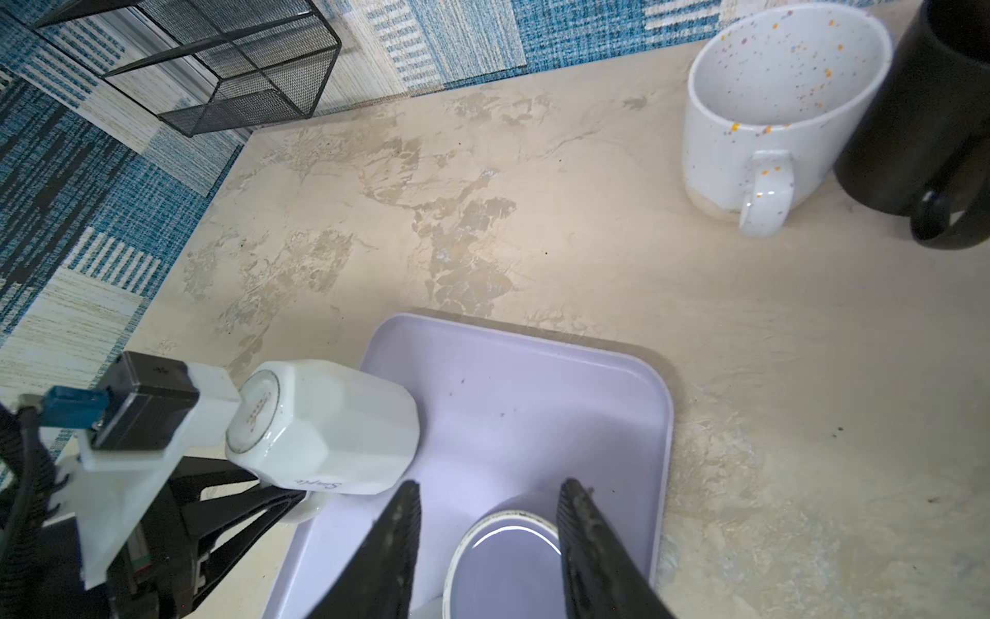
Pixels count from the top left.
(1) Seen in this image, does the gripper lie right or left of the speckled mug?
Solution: Left.
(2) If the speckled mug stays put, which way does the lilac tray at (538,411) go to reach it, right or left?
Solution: Right.
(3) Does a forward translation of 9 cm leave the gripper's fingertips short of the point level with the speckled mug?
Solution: Yes.
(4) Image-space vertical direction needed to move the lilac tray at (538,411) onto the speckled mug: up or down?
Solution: Up.
